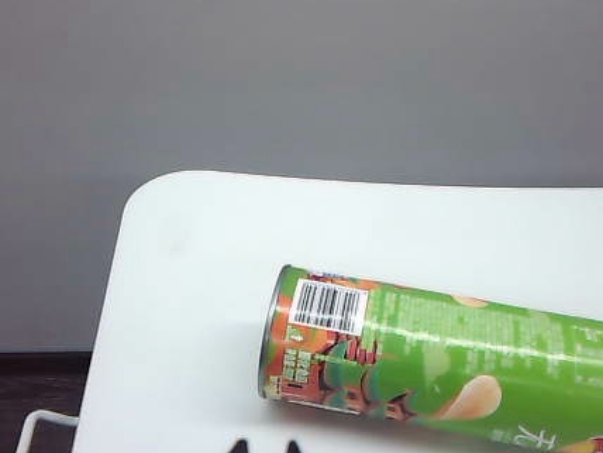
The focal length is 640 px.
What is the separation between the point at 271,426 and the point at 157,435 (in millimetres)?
54

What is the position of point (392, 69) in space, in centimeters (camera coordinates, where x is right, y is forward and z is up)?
(11.1, 77.5, 19.2)

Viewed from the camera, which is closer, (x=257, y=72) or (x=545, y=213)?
(x=545, y=213)

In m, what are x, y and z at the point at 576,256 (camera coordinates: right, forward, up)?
(0.186, 0.426, -0.020)

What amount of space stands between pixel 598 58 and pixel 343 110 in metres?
0.325

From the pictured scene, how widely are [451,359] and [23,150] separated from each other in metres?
0.705

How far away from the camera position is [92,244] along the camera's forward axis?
0.942 metres

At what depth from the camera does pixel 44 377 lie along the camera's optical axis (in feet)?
3.815

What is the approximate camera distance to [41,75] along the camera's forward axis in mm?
756

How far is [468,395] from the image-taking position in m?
0.281

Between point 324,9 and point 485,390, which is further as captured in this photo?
point 324,9

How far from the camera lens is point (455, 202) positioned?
464mm

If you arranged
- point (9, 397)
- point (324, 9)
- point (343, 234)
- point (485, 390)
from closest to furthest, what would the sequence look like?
point (485, 390) < point (343, 234) < point (324, 9) < point (9, 397)

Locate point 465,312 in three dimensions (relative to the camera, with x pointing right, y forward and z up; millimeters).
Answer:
(75, 291, -39)

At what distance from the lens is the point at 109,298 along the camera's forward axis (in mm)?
372

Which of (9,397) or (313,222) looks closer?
(313,222)

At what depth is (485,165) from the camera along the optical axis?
0.884 meters

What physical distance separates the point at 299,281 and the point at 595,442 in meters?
0.149

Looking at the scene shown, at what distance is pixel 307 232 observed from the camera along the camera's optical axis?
1.403ft

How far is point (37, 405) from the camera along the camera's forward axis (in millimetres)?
1126

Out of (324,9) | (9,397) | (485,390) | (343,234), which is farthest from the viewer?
(9,397)

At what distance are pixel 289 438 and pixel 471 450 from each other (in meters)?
0.088

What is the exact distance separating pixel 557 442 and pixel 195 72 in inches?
23.78
